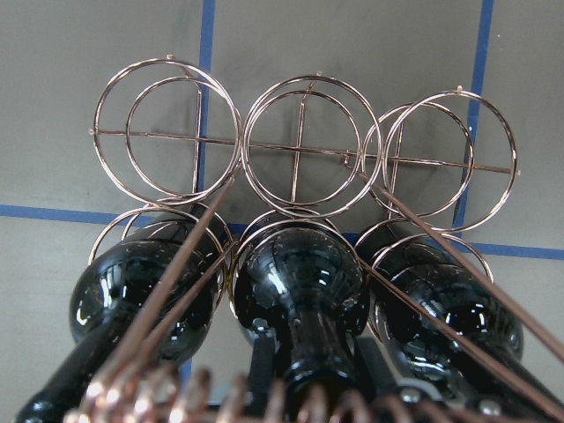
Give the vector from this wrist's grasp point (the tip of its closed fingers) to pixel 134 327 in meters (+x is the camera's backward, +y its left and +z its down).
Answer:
(-0.014, 0.075, -0.008)

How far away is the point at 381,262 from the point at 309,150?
0.133 meters

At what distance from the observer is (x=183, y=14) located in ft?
1.123

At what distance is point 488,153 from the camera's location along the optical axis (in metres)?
0.370

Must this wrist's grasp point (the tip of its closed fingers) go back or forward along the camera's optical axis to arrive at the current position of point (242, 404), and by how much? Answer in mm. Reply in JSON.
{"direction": "back", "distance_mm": 50}

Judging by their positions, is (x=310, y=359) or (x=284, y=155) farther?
(x=284, y=155)

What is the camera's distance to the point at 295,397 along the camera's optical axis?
0.417 feet

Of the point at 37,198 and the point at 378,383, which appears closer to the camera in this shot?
the point at 378,383

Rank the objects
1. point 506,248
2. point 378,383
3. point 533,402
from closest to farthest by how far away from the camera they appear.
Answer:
point 378,383 → point 533,402 → point 506,248

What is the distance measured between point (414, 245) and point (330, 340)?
0.147 m

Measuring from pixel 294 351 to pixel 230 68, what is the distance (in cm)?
27.1

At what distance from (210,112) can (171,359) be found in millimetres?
219

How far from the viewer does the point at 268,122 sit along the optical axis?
0.358 metres

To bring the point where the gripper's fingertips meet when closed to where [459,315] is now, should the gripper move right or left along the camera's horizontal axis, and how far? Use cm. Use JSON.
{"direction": "right", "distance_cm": 7.7}

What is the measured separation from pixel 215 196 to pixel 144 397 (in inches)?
10.26

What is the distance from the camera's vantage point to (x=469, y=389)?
183 millimetres

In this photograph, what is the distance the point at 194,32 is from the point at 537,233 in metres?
0.359

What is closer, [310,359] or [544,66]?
[310,359]

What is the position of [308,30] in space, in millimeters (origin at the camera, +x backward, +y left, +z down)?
(-348, -21, -154)

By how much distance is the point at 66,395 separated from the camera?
5.00 inches

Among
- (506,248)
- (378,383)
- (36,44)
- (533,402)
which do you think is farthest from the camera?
(506,248)

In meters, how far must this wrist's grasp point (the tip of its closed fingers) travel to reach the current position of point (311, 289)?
0.041

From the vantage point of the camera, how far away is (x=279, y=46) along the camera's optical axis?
34.9 centimetres

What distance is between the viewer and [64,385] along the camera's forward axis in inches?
5.17

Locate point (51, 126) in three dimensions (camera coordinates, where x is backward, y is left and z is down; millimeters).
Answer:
(-351, 199, -73)

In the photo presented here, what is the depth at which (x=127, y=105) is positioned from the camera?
0.351 m

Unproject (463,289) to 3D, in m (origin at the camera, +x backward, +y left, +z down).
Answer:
(-0.217, -0.095, 0.041)
